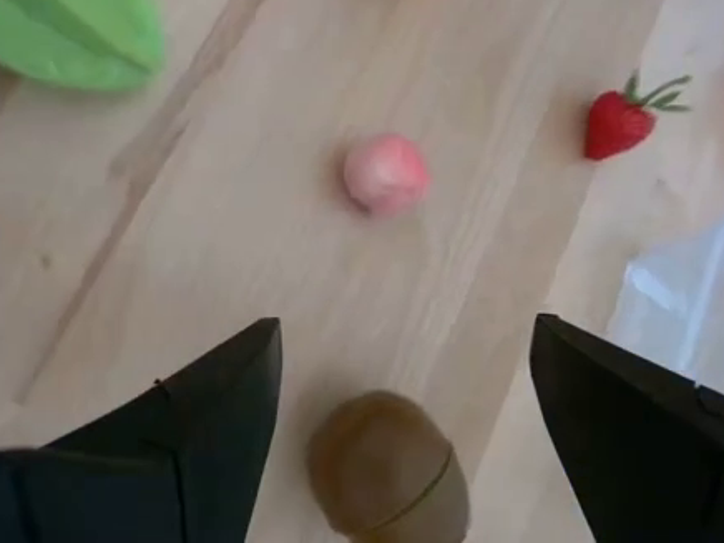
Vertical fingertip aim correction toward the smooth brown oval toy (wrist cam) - down
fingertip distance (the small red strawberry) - 20.9 centimeters
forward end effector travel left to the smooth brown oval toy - 4.3 centimeters
